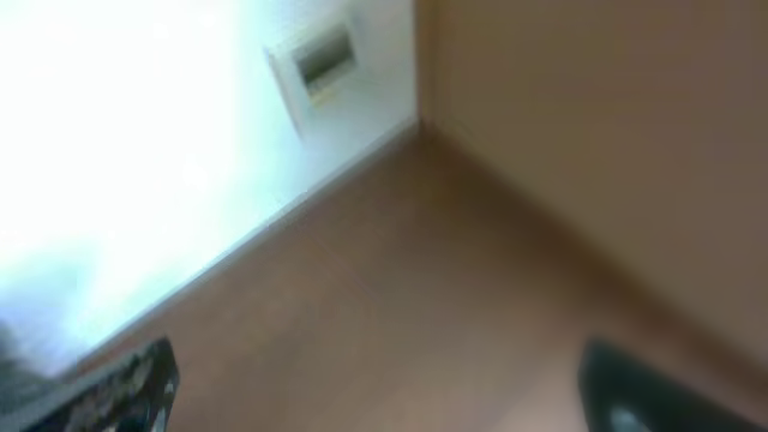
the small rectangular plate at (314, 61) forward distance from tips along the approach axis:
43.3 cm
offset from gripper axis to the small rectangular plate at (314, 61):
left 8.3 cm and up 4.4 cm
